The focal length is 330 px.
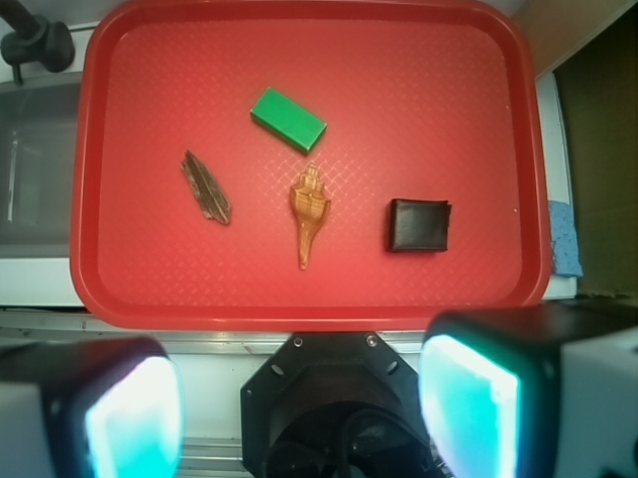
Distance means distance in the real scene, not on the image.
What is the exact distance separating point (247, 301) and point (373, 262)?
0.111 meters

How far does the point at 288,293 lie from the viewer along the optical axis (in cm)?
28.1

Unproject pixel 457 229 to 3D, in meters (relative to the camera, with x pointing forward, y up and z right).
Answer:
(0.295, 0.008, 0.122)

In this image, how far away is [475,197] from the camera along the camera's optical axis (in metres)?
0.299

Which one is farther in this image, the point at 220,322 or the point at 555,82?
the point at 555,82

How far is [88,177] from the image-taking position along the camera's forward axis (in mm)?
267

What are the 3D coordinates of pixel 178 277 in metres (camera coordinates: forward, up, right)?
(0.276, -0.033, -0.119)

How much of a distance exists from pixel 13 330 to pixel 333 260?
29.5 cm

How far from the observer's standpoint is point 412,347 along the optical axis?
11.14 inches

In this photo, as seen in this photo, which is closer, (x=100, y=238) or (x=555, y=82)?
(x=100, y=238)

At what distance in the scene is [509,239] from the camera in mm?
298

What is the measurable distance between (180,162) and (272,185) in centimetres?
8.2

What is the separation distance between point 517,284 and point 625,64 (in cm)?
20.3

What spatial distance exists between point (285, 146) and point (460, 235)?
0.173 metres

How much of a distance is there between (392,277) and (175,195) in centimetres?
20.0

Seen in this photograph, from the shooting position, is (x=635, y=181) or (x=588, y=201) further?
(x=588, y=201)

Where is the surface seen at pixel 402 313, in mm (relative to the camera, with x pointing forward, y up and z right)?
(280, -62, 70)

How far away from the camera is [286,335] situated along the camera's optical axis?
27.8cm

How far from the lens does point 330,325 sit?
269 mm

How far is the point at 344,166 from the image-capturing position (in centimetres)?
29.3

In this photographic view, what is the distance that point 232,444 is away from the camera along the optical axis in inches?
10.57
